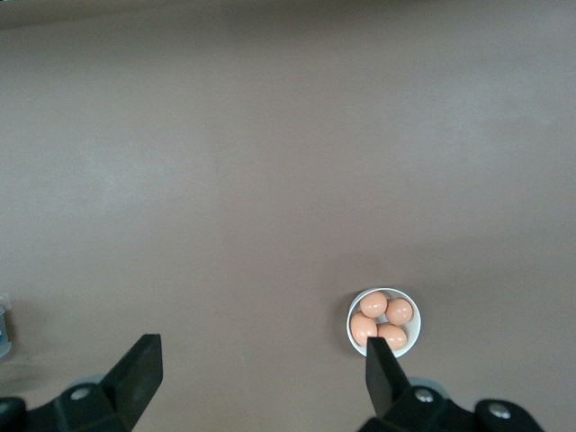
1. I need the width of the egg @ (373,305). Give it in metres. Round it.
0.04
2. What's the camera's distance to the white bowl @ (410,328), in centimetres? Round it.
56
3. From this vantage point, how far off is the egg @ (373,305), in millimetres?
539
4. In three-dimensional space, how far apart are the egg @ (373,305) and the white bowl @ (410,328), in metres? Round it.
0.08
